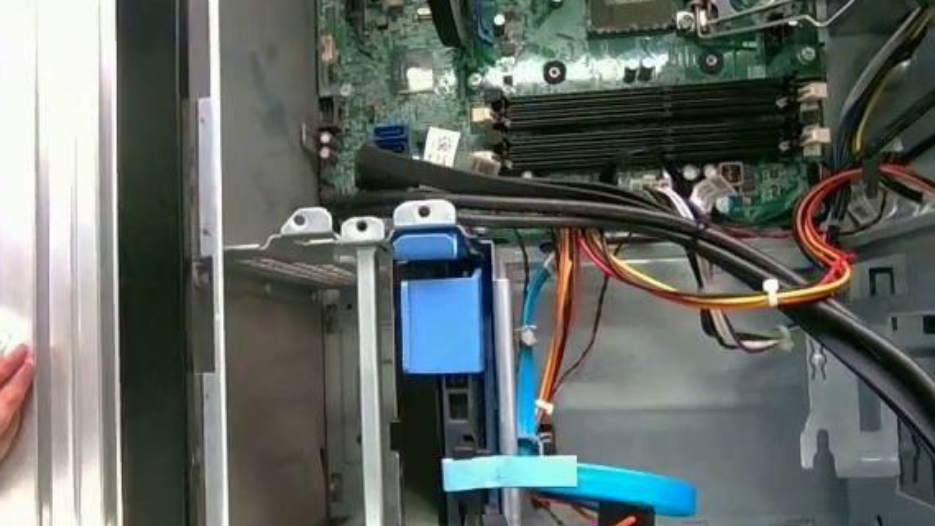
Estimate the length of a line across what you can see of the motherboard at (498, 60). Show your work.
Physical size ≈ 24.7 cm
Endpoints: (318, 56), (824, 68)
Size in pixels = sqrt((824 - 318)^2 + (68 - 56)^2) = 506 px
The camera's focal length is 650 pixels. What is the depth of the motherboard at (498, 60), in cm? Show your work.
Depth = focal length * physical size / size in pixels = 650 * 24.7 / 506 = 31.7 cm
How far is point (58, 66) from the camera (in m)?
0.373
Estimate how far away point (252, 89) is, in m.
0.263
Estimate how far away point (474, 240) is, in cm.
18.8
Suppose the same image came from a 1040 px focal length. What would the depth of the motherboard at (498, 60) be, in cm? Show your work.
Depth = focal length * physical size / size in pixels = 1040 * 24.7 / 506 = 50.8 cm
